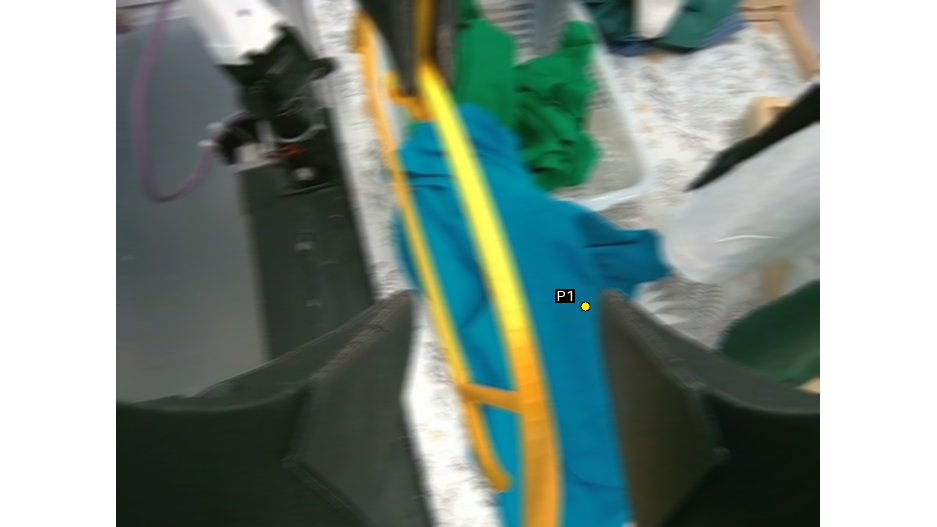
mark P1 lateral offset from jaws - Right 71 mm
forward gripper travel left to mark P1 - 166 mm
